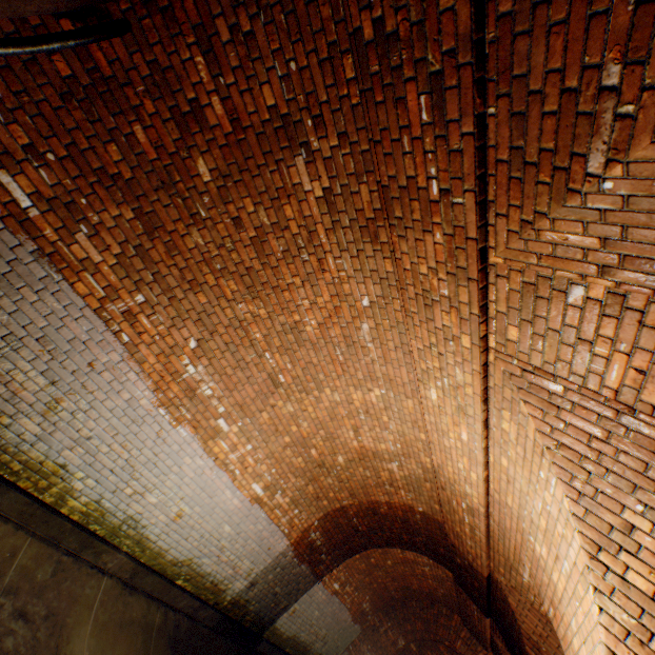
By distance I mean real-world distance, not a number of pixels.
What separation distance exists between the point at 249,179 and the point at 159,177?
0.83m

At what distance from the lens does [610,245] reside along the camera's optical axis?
5.43ft

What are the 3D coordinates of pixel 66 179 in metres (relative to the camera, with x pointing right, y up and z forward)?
(-2.26, 1.28, 2.91)

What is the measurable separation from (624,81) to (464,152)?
2.61ft

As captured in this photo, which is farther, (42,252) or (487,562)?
(487,562)

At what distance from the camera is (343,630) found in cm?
988

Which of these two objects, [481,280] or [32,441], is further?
[32,441]

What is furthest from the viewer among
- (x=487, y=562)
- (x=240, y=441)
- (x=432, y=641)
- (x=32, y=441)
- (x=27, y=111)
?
(x=432, y=641)

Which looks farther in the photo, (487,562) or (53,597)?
(487,562)

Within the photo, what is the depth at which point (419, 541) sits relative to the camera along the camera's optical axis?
7757mm

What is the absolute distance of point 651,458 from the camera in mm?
2112

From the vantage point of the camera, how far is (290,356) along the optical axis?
4561 mm

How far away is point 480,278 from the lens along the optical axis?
2374mm

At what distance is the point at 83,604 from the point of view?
13.1ft

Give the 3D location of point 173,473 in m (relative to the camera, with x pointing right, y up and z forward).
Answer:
(-2.13, -2.01, 4.64)

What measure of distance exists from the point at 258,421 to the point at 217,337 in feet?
5.29

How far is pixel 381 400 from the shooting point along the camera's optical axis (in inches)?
189

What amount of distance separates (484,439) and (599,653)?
1.62 metres

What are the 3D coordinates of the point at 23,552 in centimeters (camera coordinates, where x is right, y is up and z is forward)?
(-321, -238, 355)

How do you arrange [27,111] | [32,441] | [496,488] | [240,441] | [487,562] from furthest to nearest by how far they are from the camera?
1. [487,562]
2. [240,441]
3. [496,488]
4. [32,441]
5. [27,111]

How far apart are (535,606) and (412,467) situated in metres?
2.61

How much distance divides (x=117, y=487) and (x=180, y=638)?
3.08 m

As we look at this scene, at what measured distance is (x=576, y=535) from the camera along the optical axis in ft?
8.23
